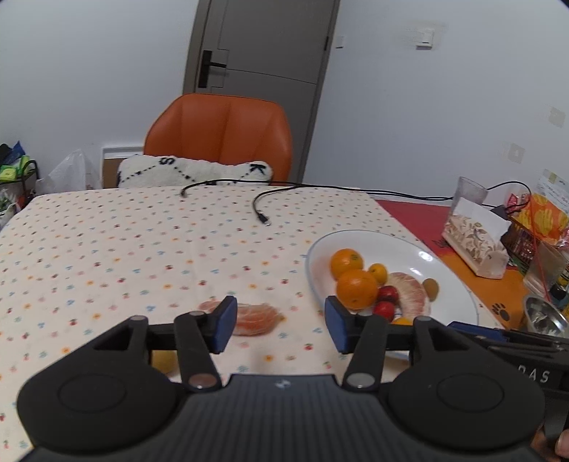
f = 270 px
Could you tell me how far apart the spot at (320, 379) and the spot at (350, 103) really are?
157.1 cm
Tell me the distance from the viewpoint to the spot at (248, 192).
50.2 cm
whether the spot at (500, 306) is farther from the viewer than the spot at (360, 82)
No
Which is closer: the spot at (352, 99), the spot at (95, 225)?
The spot at (95, 225)
How far away does the spot at (350, 103) sit from the point where this was shot?
138.3 cm
Measure the spot at (500, 306) to the spot at (248, 192), straight line.
49.5 cm
